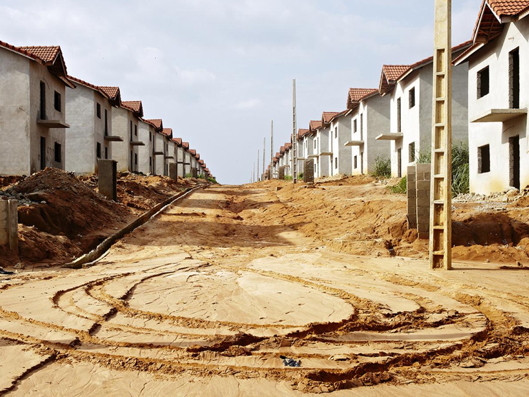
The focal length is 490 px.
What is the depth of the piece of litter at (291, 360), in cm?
377.7
